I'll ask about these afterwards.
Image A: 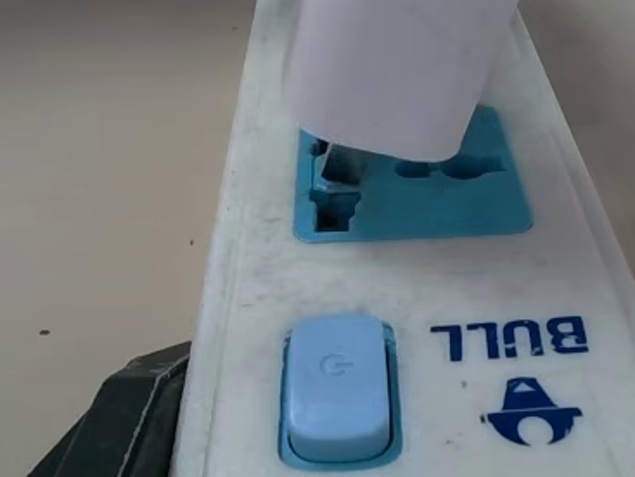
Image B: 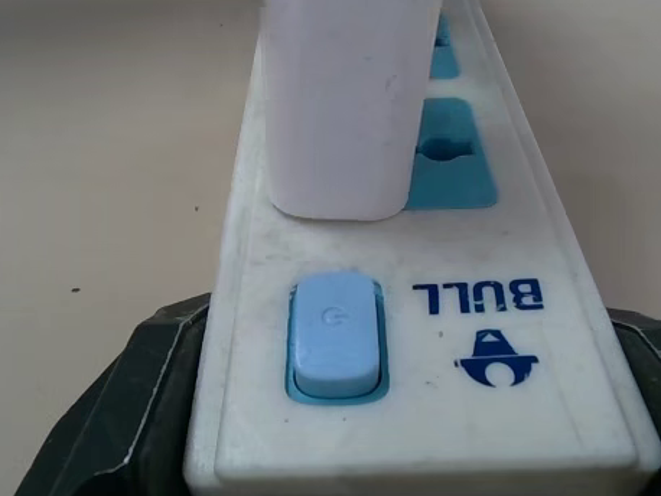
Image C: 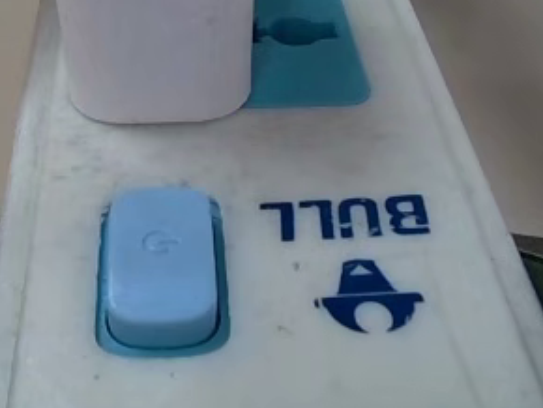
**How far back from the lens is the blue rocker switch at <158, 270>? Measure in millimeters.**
70

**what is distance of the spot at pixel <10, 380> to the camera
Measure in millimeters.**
64

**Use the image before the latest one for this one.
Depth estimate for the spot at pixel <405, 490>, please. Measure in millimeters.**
64

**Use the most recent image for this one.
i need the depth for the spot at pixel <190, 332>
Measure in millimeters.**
68

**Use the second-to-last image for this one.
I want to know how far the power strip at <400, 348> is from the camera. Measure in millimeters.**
72

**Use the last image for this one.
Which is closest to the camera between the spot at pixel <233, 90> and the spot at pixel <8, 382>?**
spot at pixel <8, 382>

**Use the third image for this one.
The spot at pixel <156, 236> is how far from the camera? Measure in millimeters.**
73

